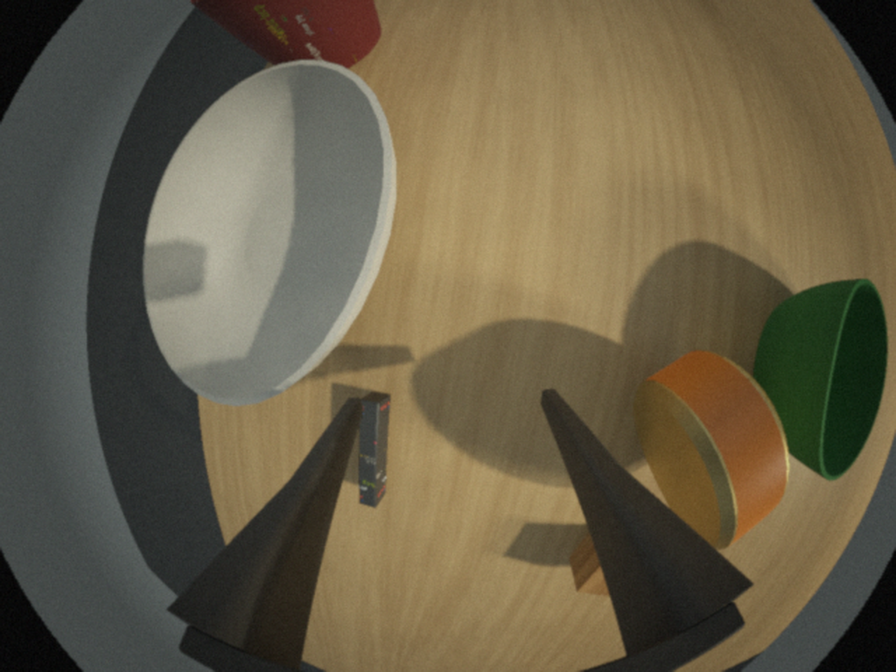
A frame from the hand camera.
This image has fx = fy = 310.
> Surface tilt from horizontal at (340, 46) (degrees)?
Approx. 83 degrees
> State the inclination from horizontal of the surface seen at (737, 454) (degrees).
Approx. 31 degrees
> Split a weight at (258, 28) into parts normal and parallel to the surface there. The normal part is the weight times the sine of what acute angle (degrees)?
Approx. 3 degrees
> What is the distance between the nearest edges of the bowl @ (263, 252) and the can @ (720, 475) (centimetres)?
Approx. 11.0 cm
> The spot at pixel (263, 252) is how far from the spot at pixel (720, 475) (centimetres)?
Approx. 23.7 cm
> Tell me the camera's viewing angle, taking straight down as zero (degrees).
Approx. 10 degrees
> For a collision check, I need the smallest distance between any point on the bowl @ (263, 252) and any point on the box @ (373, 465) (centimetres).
Approx. 3.0 cm
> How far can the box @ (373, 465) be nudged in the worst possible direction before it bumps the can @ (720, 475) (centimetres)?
Approx. 11.7 cm
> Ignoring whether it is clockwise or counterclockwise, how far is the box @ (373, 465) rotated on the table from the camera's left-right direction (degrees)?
Approx. 84 degrees
